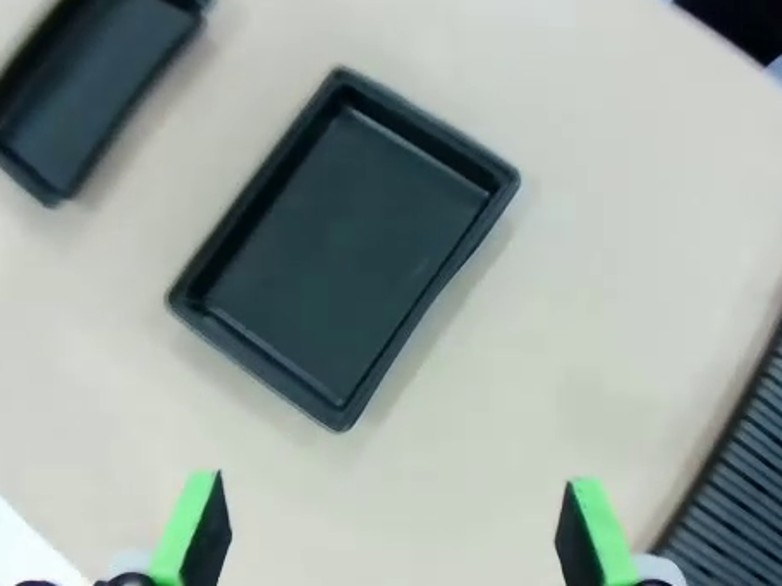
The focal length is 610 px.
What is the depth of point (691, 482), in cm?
35.8
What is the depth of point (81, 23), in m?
0.420
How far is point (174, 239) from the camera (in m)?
0.397
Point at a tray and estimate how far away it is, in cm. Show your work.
Location: (373, 200)
Edge pixels: (251, 372), (430, 117)
Apparent size = √((430 − 251)² + (372 − 117)²) = 312 px
Physical size ≈ 18.8 cm
Depth = focal length × physical size ÷ apparent size = 610 × 18.8 ÷ 312 = 36.8 cm
